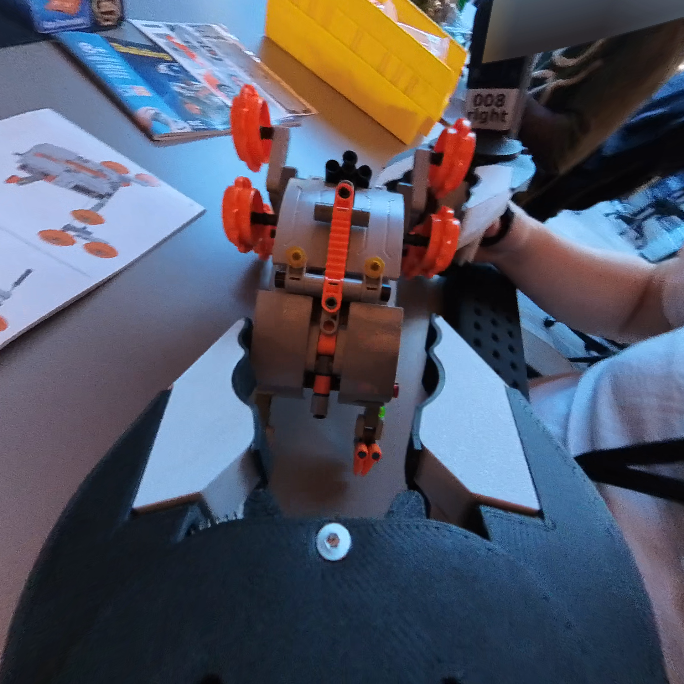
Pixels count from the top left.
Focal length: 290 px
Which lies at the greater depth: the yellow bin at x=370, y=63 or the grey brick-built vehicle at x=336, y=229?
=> The yellow bin
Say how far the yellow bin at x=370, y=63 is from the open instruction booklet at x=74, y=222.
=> About 0.436 meters
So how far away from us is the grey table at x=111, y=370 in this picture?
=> About 0.154 meters
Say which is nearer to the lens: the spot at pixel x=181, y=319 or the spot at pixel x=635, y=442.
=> The spot at pixel x=181, y=319
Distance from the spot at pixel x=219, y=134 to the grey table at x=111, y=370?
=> About 0.251 meters
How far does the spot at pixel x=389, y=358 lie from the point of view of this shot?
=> About 0.122 meters
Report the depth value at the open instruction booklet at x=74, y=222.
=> About 0.179 meters
